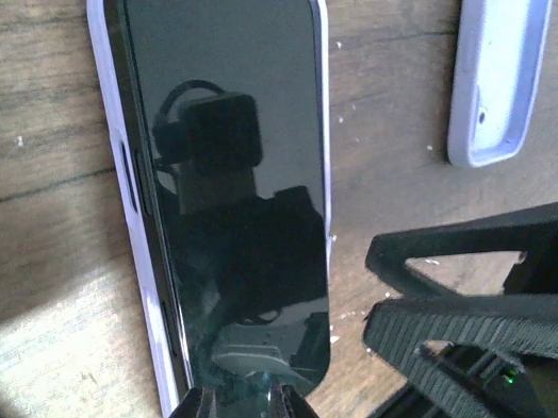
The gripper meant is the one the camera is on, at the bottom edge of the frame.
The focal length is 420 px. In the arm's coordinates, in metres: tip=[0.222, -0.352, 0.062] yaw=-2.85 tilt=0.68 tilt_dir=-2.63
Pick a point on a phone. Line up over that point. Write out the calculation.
Phone: pixel (236, 160)
Going straight down, the gripper lands at: (154, 339)
Error right in the image ≈ 0.028 m
Error up in the image ≈ 0.053 m
Image right, in the arm's axes = (cos(yaw), sin(yaw)) = (cos(-2.85), sin(-2.85)) = (-0.958, -0.287)
Image up, in the arm's axes = (-sin(yaw), cos(yaw)) = (0.287, -0.958)
Move = error right * image right + error up * image up = 0.028 * (-0.958, -0.287) + 0.053 * (0.287, -0.958) = (-0.012, -0.059) m
Target = tip + move = (0.222, -0.352) + (-0.012, -0.059) = (0.210, -0.411) m
Length of the move = sqrt((-0.012)^2 + (-0.059)^2) = 0.060 m
Lined up already (within 0.02 m)? 0.060 >= 0.02, so no
